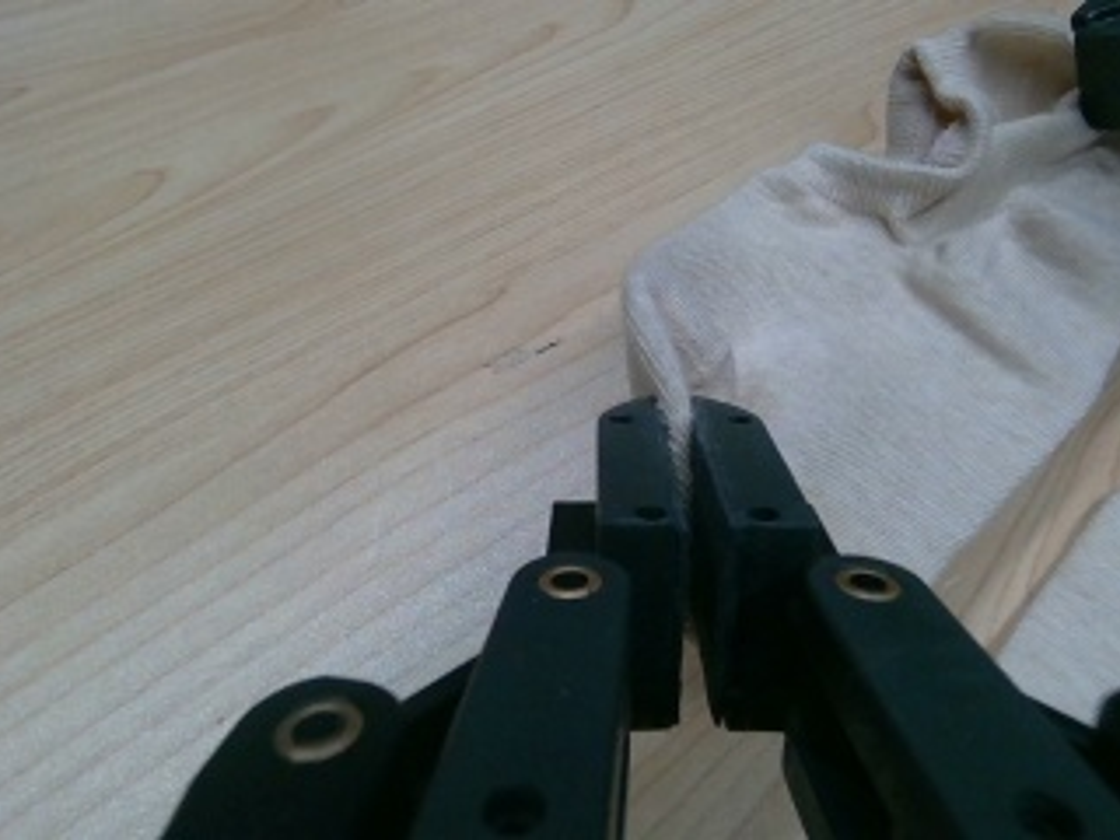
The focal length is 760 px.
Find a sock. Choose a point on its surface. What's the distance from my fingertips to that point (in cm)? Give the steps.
Where the fingertips would meet: pixel (663, 471), depth ≈ 11.4 cm
Sock: pixel (901, 299), depth ≈ 16.2 cm
Forward = object depth - fingertip depth = 16.2 - 11.4 = 4.8 cm
Right of the fingertips ≈ 5.5 cm
Down from the fingertips ≈ -3.3 cm
Total distance = √(forward² + right² + down²) = √(4.8² + 5.5² + (-3.3)²) = 8.0 cm
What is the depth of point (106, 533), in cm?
14.4
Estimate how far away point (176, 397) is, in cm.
16.3
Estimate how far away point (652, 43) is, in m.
0.255
